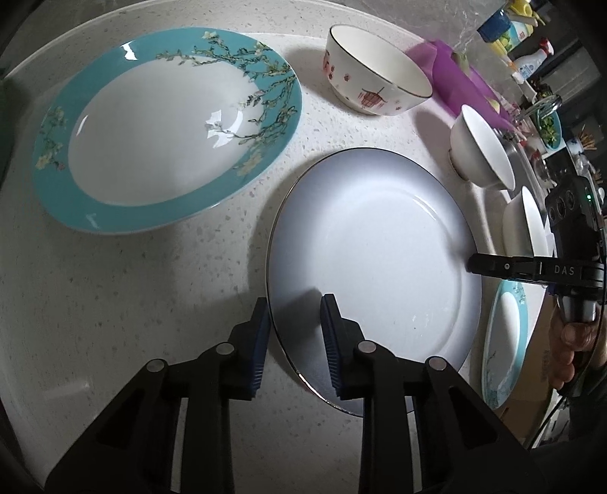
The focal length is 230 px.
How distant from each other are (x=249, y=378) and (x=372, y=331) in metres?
0.130

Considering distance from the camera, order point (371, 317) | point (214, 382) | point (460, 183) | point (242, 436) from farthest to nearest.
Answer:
point (460, 183), point (371, 317), point (242, 436), point (214, 382)

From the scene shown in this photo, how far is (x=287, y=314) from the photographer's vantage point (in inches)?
6.09

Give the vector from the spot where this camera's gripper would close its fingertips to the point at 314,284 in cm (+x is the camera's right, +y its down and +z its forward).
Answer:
(0.9, -0.5, 4.0)

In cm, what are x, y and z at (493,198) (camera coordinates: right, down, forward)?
(35.5, -8.6, 32.5)

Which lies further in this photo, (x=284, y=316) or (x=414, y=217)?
(x=414, y=217)

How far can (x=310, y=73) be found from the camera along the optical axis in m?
0.240

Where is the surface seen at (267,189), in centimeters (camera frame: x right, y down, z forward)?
(-2.8, -4.4, 18.3)

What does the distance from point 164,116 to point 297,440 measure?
296mm

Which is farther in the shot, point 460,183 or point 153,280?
point 460,183

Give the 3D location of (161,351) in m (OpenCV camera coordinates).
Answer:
(-0.097, 0.073, 0.128)

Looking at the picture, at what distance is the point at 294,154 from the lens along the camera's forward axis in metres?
0.200

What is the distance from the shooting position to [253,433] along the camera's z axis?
129mm

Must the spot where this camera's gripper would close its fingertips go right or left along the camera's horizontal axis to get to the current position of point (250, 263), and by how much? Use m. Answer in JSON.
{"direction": "left", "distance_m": 0.036}

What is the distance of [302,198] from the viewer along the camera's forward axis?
0.177 m

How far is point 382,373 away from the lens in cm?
6.5

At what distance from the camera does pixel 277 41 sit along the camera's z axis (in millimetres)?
237

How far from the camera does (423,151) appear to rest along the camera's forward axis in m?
0.271

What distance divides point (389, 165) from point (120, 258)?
9.74 inches

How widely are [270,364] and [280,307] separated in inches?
1.65

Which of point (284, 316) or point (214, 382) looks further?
point (284, 316)

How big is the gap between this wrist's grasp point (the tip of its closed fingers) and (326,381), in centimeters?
6.2

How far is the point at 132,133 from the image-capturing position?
0.151 meters

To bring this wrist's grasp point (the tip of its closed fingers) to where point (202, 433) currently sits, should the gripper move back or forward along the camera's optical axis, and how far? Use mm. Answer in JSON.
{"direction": "back", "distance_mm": 89}

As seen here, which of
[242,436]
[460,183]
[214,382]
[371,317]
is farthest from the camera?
[460,183]

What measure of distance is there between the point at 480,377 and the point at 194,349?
33.5 centimetres

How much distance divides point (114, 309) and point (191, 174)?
11.7 cm
